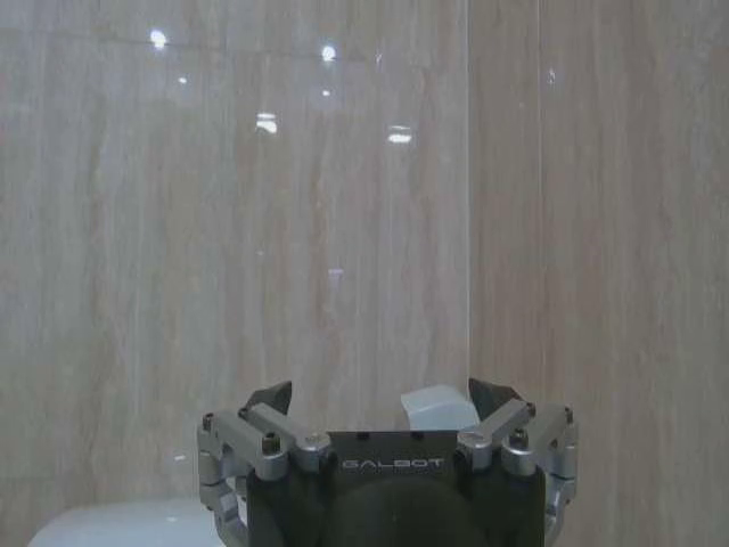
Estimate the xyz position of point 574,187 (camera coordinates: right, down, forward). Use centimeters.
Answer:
(23.8, -8.1, 42.1)

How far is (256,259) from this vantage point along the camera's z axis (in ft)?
2.227

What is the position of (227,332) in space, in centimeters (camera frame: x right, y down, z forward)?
(-25.4, 6.9, 66.4)

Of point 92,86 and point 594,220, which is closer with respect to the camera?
point 594,220

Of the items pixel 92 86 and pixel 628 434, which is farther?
pixel 92 86

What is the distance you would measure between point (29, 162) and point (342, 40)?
23.05 inches

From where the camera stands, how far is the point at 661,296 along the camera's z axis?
1.012 ft

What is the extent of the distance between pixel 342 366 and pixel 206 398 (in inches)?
9.59

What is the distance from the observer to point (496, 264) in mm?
619

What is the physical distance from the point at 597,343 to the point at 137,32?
830 mm

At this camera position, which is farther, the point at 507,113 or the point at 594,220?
the point at 507,113

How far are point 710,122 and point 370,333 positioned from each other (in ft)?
1.676

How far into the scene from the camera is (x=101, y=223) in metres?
0.650

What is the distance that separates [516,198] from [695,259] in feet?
0.937

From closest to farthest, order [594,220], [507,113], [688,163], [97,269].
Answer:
1. [688,163]
2. [594,220]
3. [507,113]
4. [97,269]

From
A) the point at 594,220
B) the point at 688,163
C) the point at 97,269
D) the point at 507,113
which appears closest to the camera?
the point at 688,163

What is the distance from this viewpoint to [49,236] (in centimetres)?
63.7

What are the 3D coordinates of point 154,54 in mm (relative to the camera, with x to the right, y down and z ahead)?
(-397, -317, 678)

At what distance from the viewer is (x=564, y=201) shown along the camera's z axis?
0.440 metres

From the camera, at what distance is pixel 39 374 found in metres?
0.618

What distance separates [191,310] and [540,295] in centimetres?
57.3

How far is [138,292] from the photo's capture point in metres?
0.650

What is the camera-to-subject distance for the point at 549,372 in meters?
0.464
